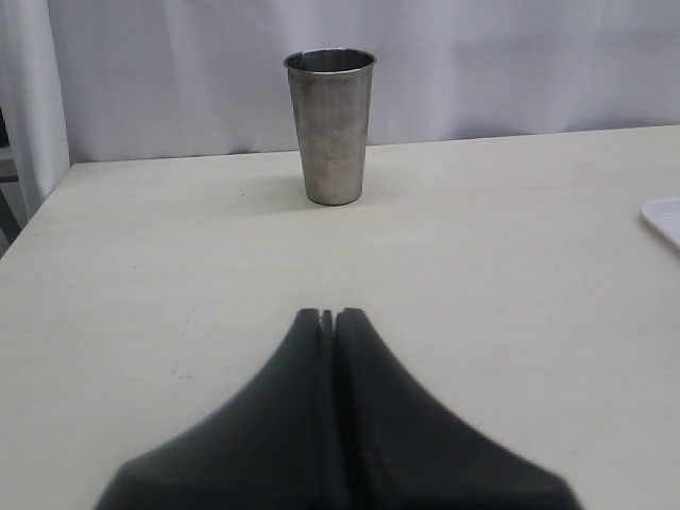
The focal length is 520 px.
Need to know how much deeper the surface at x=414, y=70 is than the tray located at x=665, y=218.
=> 5.6 inches
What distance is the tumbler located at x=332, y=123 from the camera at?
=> 19.4 inches
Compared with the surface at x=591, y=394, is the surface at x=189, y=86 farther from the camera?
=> yes
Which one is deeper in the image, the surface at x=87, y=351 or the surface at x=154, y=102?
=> the surface at x=154, y=102
